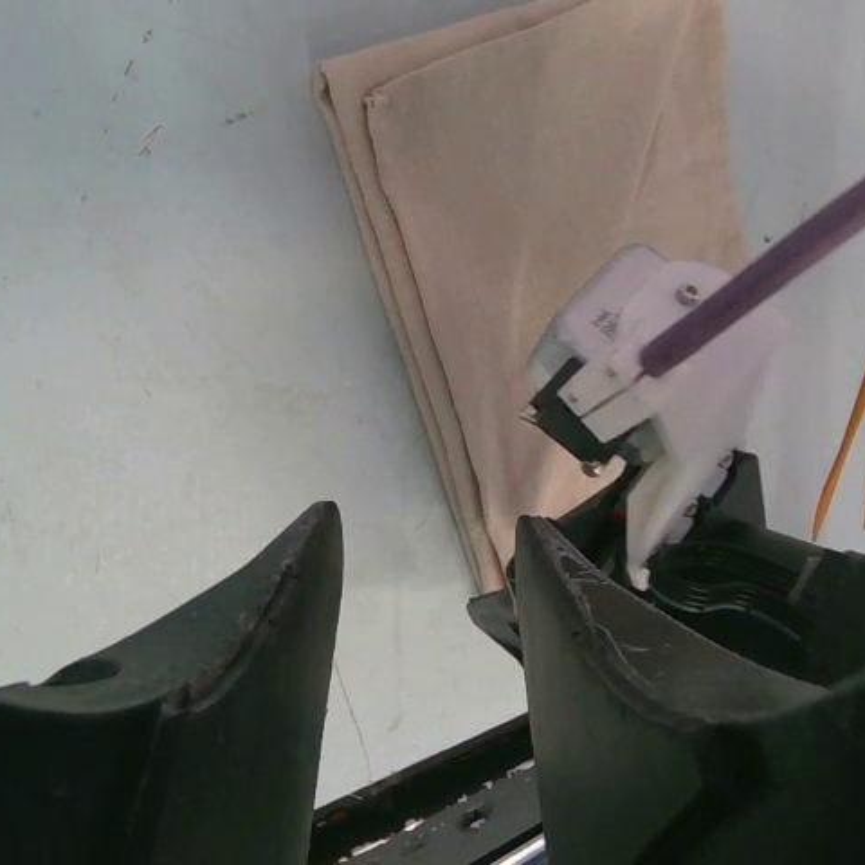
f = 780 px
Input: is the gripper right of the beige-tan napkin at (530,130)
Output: no
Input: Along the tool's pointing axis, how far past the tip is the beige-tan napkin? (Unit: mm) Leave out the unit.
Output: 231
